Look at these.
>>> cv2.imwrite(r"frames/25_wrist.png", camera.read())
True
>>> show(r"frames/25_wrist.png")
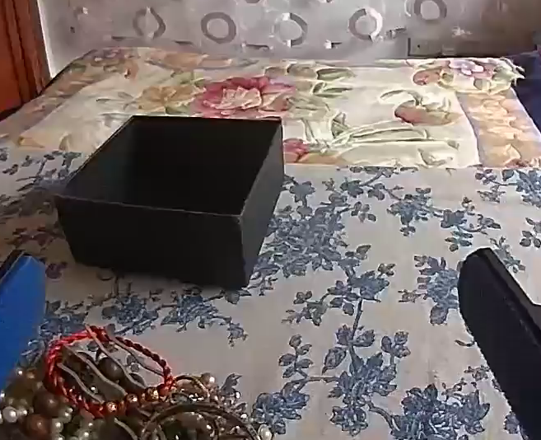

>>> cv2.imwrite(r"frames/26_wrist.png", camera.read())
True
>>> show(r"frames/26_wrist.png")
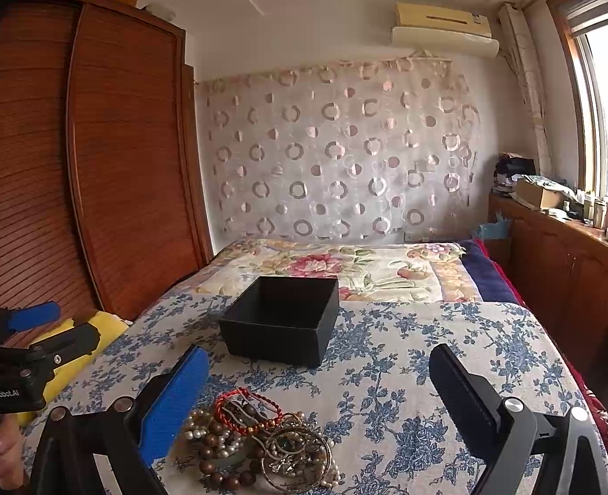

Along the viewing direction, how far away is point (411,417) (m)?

0.206

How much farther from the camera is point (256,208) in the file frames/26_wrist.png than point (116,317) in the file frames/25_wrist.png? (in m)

2.037

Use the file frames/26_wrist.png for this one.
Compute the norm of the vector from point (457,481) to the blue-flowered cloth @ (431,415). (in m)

0.078

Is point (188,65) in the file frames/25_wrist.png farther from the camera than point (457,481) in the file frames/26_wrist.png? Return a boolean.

True

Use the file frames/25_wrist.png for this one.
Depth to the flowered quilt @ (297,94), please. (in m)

1.280

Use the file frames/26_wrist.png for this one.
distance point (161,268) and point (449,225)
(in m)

2.058

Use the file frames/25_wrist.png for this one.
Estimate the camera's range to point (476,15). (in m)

1.924

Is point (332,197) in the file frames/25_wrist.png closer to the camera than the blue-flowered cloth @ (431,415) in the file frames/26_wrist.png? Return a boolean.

False

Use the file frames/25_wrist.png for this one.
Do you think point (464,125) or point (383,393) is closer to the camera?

point (383,393)

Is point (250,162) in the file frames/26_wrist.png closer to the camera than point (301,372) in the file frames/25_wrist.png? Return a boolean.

False

